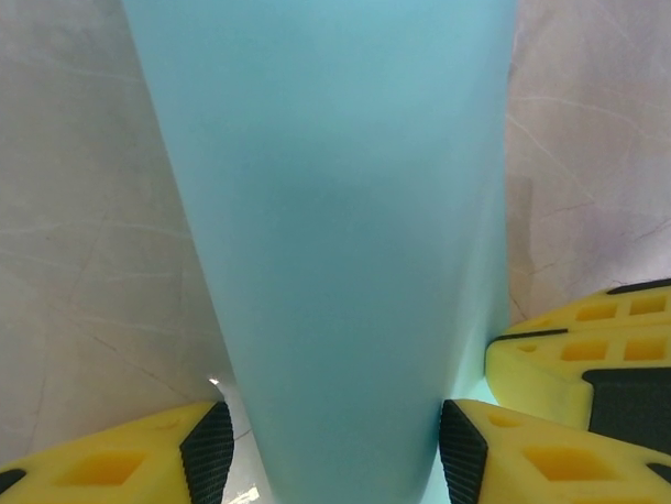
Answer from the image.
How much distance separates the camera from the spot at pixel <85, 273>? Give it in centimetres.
7.1 centimetres.
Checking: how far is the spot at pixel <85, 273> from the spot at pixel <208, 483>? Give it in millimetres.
44 millimetres
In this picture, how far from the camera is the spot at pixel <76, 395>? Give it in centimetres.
Around 7.6 centimetres.
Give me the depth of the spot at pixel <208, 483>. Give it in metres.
It's about 0.078 metres away.
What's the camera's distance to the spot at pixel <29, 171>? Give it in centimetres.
Estimated at 6.4 centimetres.
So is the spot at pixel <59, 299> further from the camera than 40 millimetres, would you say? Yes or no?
yes
